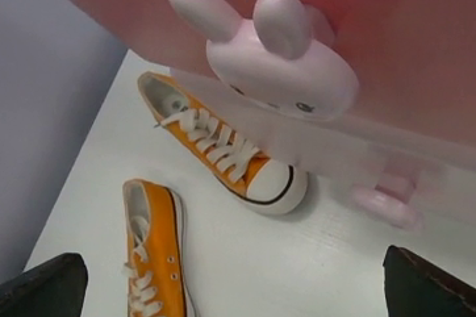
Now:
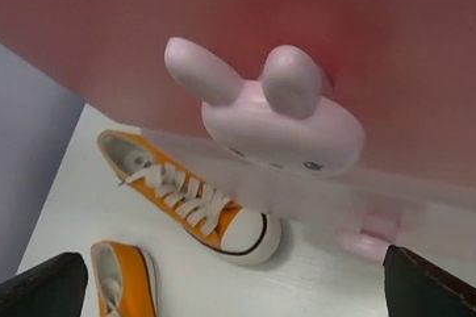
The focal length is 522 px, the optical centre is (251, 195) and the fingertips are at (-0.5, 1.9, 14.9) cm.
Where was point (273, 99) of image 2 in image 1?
[264, 38]
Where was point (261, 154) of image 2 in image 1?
[258, 93]
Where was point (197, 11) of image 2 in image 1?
out of view
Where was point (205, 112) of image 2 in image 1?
[208, 49]
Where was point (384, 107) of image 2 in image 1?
[386, 55]
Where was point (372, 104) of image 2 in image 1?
[371, 54]
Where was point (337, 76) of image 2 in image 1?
[339, 25]
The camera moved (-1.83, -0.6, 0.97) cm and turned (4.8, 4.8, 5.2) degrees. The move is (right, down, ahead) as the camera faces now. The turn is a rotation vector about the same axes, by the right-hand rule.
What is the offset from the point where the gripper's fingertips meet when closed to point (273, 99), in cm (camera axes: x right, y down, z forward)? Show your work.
Match in image 1: (264, 38)
Lens distortion: small
Without the rotation = (264, 38) rotated by (-4.8, -4.8, -5.2) degrees = (208, 86)
Disparity in x = 208 - 273 = -65 px
Pixels from centre = 208 - 251 = -43 px
Depth = (focal length * move right - pixels from centre * move ahead) / disparity = (522 * (-1.83) - (-43) * 0.97) / (-65) = (-955.26 - (-41.71)) / (-65) = -913.55 / (-65) = 14.1 cm
Right of the camera = (x - centre x) * depth / focal length = (273 - 251) * 14.1 / 522 = 0.6 cm
Down from the camera = (y - centre y) * depth / focal length = (99 - 195) * 14.1 / 522 = -2.6 cm
From the fingertips = (right, down, depth) - fingertips = (0.6, -2.6, 14.1) - (-0.5, 1.9, 14.9) = (1.1, -4.5, -0.8) cm
Would the fingertips close on that exact spot? no
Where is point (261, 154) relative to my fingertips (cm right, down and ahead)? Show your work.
Match in image 1: (258, 93)
Lens distortion: small
Without the rotation = (258, 93) rotated by (-4.8, -4.8, -5.2) degrees = (207, 139)
Disparity in x = 207 - 261 = -54 px
Pixels from centre = 207 - 251 = -44 px
Depth = (focal length * move right - pixels from centre * move ahead) / disparity = (522 * (-1.83) - (-44) * 0.97) / (-54) = (-955.26 - (-42.68)) / (-54) = -912.58 / (-54) = 16.9 cm
Right of the camera = (x - centre x) * depth / focal length = (261 - 251) * 16.9 / 522 = 0.3 cm
Down from the camera = (y - centre y) * depth / focal length = (154 - 195) * 16.9 / 522 = -1.3 cm
From the fingertips = (right, down, depth) - fingertips = (0.3, -1.3, 16.9) - (-0.5, 1.9, 14.9) = (0.8, -3.2, 2.0) cm
Would the fingertips close on that exact spot? no
